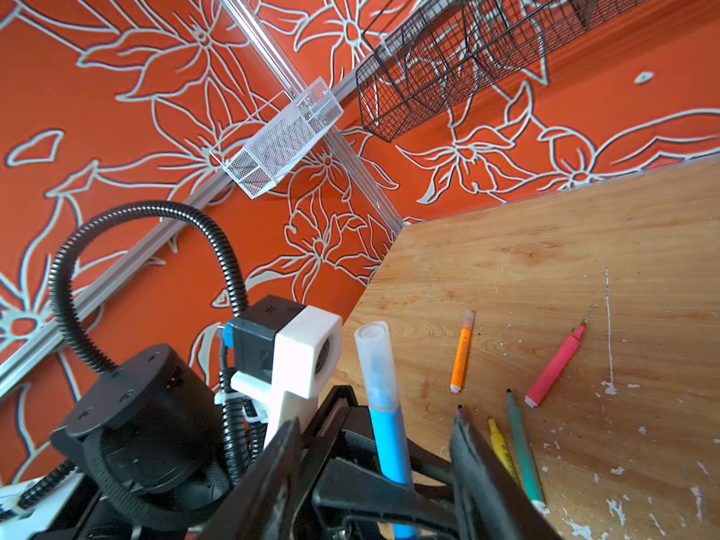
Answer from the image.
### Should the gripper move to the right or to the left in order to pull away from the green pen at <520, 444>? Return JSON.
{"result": "left"}

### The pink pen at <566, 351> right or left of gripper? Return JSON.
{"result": "right"}

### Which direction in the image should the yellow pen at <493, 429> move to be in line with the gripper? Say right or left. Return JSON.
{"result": "left"}

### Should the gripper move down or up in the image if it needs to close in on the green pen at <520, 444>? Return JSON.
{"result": "down"}

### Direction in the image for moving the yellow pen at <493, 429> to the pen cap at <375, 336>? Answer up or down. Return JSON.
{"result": "up"}

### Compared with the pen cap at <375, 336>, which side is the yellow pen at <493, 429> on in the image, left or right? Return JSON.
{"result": "right"}

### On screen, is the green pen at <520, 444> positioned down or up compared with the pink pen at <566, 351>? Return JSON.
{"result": "down"}

